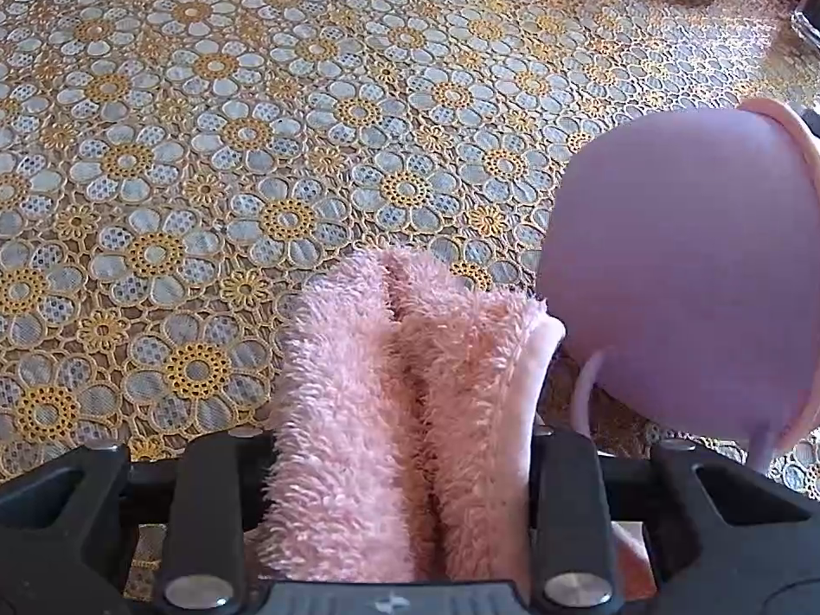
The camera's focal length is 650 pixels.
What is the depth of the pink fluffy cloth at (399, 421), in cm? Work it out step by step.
Real size: about 4.3 cm
Edges: (271, 402), (529, 441)
Size in pixels = sqrt((529 - 271)^2 + (441 - 402)^2) = 261 px
Distance = focal length * real size / size in pixels = 650 * 4.3 / 261 = 10.7 cm
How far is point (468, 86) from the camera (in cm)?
30.2
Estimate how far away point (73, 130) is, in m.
0.236
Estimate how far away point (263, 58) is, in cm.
28.5
